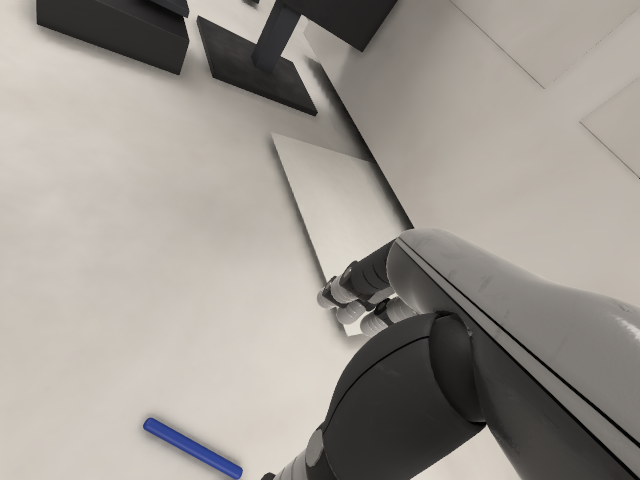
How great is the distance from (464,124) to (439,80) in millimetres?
153

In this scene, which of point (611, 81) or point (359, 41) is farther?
point (359, 41)

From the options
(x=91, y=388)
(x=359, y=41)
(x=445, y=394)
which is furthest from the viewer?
(x=359, y=41)

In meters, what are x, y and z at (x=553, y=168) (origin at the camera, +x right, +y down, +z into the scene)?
(0.465, -0.142, 0.617)

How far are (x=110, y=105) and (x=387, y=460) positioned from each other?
28.29 inches

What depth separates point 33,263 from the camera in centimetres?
37.7

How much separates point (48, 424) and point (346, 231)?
23.07 inches

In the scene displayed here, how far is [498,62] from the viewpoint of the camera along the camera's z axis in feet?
2.314

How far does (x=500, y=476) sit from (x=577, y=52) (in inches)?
32.88

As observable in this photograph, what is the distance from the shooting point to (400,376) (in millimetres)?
95

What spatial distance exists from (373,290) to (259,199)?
508 mm

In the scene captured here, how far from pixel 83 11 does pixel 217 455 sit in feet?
2.661

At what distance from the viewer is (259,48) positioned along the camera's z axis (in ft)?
3.153

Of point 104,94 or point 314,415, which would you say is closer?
point 314,415

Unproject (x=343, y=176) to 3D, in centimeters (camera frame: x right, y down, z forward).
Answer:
(6.8, -18.3, 89.3)

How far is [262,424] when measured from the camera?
419 mm

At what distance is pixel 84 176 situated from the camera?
18.76 inches

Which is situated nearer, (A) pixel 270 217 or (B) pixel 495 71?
(A) pixel 270 217

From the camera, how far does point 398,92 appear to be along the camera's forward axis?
91.6 cm

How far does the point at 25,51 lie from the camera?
1.793ft

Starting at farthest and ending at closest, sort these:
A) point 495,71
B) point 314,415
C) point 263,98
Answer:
point 263,98 > point 495,71 > point 314,415

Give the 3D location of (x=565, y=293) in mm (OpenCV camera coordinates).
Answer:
(62, 14, 79)

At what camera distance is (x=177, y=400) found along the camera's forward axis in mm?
380
